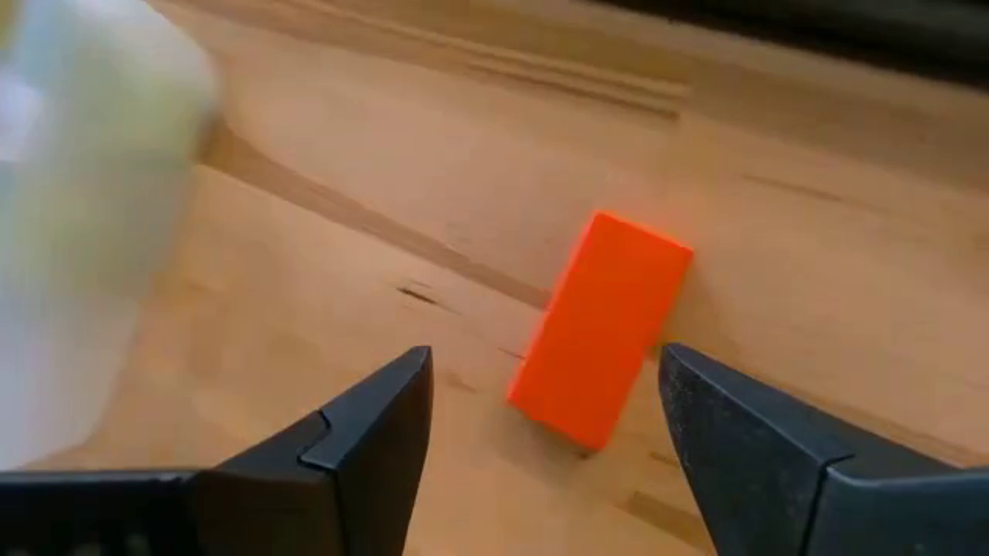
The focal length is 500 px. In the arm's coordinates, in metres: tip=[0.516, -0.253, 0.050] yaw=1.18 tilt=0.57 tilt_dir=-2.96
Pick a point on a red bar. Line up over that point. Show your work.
Red bar: at (603, 328)
Going straight down, the gripper lands at: (580, 357)
Offset right in the image ~ 0.006 m
Offset up in the image ~ 0.008 m
Image right, in the arm's axes = (cos(yaw), sin(yaw)) = (cos(1.18), sin(1.18)) = (0.381, 0.925)
Image up, in the arm's axes = (-sin(yaw), cos(yaw)) = (-0.925, 0.381)
Move = offset right * image right + offset up * image up = 0.006 * (0.381, 0.925) + 0.008 * (-0.925, 0.381) = (-0.005, 0.009) m
Goal = tip + move = (0.516, -0.253) + (-0.005, 0.009) = (0.511, -0.244) m
Distance to move = sqrt((-0.005)**2 + 0.009**2) = 0.010 m
Lined up already (within 0.02 m)? 0.010 < 0.02, so yes
